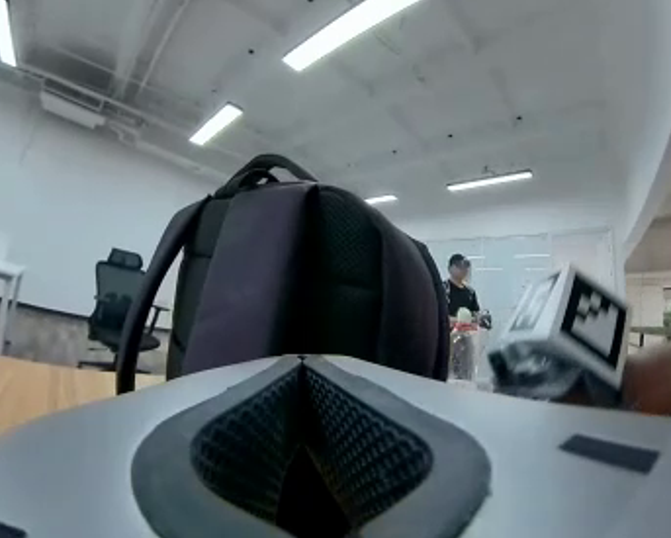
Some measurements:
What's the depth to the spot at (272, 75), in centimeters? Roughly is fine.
About 324 centimeters.
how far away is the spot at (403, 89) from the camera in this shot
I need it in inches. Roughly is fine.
About 132 inches.
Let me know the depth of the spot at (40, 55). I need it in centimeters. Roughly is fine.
About 212 centimeters.
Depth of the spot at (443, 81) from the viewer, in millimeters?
Roughly 3133 millimeters from the viewpoint.
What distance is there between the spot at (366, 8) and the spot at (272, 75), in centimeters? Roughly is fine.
Roughly 223 centimeters in a straight line.
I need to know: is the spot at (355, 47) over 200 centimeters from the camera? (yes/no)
Yes
